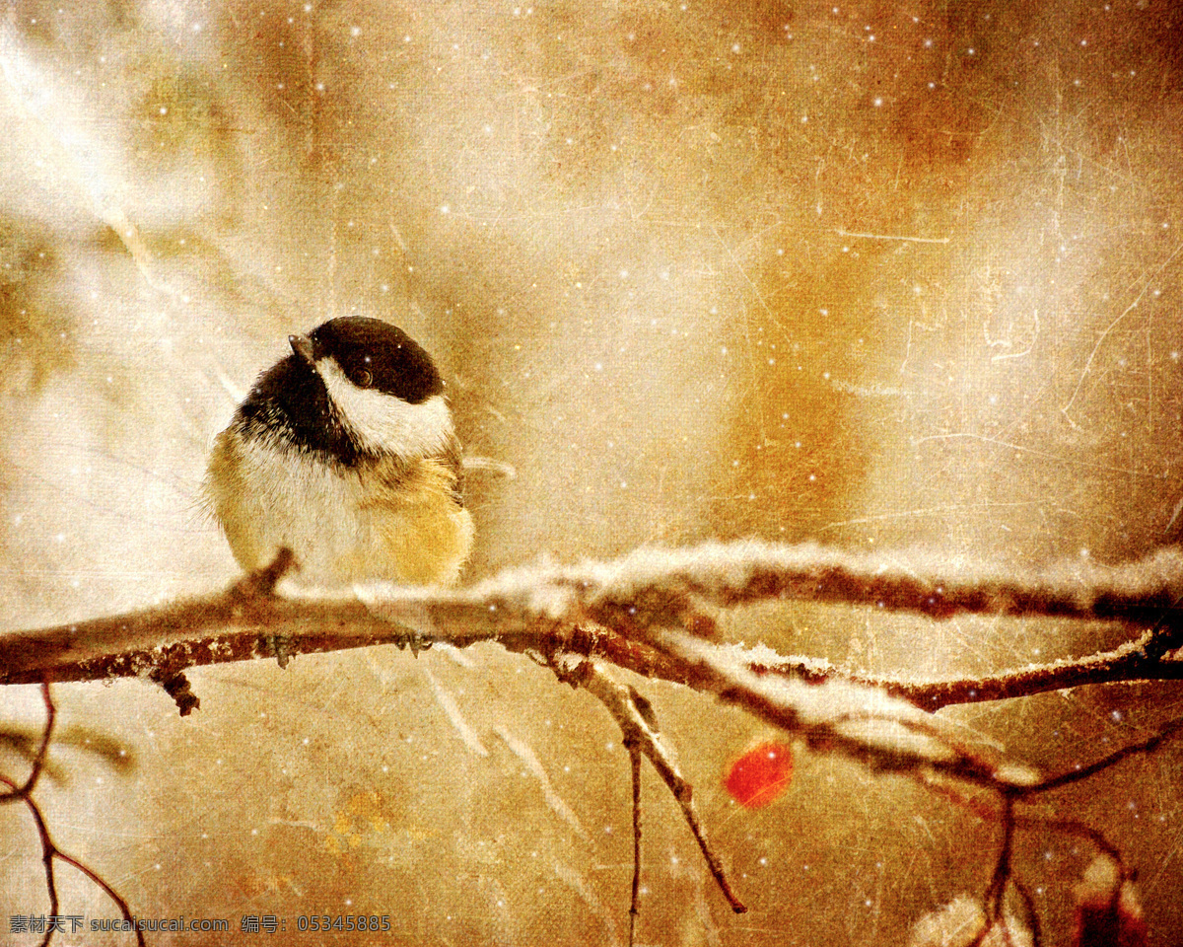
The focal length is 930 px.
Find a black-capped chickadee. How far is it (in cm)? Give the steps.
Location: (344, 463)
Edges: (313, 330), (375, 579)
Span in the image = √((375 - 313)² + (579 - 330)²) = 257 px
Real span ≈ 6.2 cm
Depth = focal length · real span / span in the image = 930 · 6.2 / 257 = 22.4 cm
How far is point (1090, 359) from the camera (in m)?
0.242
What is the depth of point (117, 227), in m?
0.236
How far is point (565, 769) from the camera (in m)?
0.240
